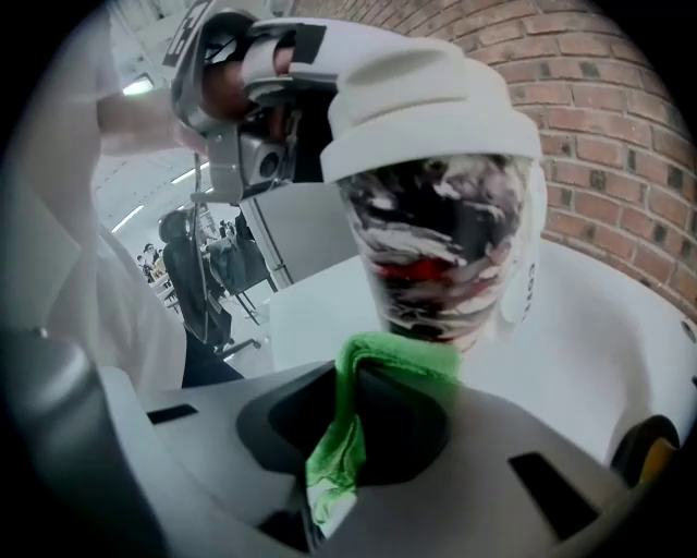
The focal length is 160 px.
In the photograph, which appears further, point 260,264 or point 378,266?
point 260,264

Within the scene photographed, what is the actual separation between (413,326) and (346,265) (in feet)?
0.996

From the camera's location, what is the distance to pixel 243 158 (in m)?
0.094

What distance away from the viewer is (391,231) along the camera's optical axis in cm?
6.2

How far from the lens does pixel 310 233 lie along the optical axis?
65.5 centimetres

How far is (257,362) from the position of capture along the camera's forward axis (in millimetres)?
1121

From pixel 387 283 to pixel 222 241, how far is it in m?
1.292

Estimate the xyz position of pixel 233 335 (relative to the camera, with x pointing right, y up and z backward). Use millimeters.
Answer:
(-1191, -565, -1422)

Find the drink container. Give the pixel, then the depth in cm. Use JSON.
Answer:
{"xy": [447, 219], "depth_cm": 4.8}

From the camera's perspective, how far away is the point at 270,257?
24.84 inches

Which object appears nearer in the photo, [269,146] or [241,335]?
[269,146]

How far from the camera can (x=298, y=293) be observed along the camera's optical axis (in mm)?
321

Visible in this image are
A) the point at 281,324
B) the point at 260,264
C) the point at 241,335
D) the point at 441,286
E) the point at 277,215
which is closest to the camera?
the point at 441,286

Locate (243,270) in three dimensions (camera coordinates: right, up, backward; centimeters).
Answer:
(-77.7, 6.5, -106.9)

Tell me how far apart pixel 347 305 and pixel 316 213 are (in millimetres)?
507

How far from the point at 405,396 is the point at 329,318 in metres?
0.197

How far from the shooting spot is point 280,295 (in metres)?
0.332

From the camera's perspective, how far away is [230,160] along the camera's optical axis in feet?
0.306
